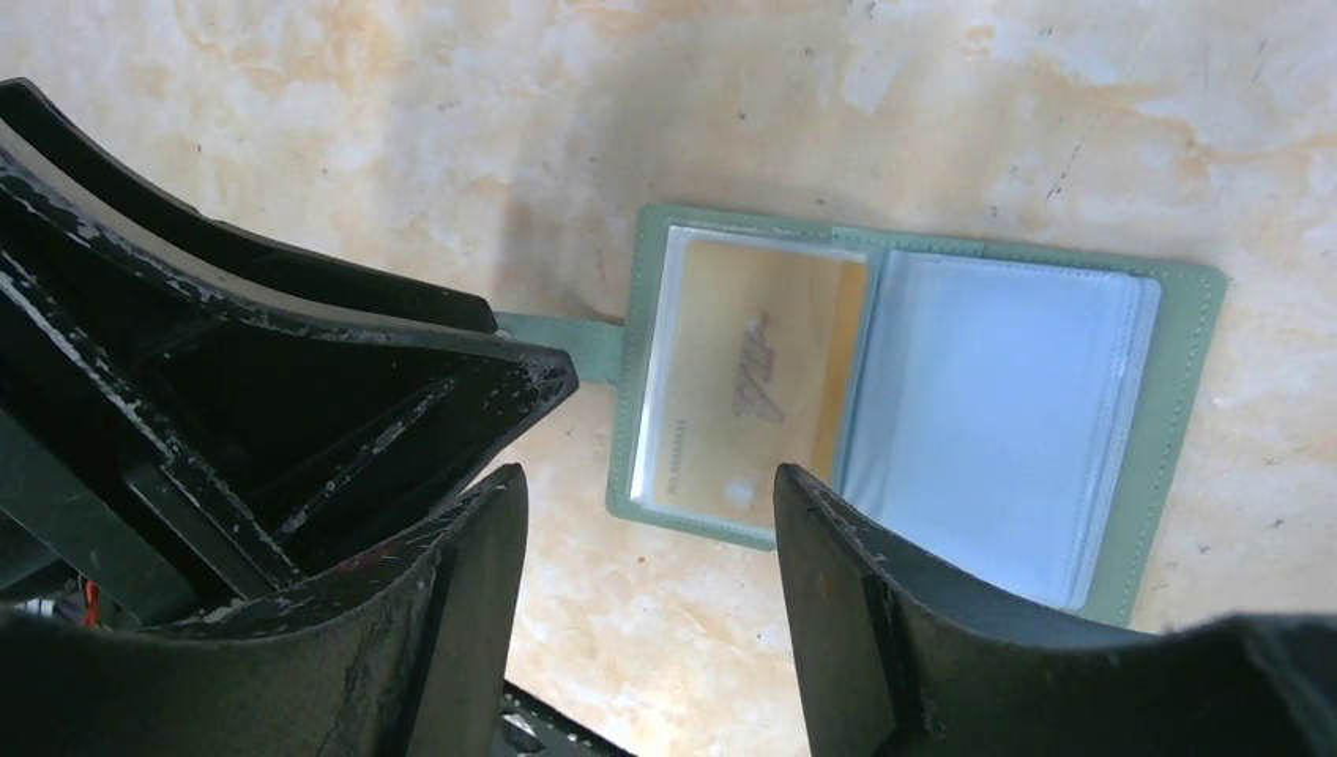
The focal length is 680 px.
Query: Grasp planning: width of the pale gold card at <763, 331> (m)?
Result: I'd estimate 0.059m.
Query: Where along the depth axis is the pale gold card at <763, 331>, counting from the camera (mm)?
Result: Maybe 216mm.
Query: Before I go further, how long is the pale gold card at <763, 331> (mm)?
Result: Roughly 90mm at its longest.
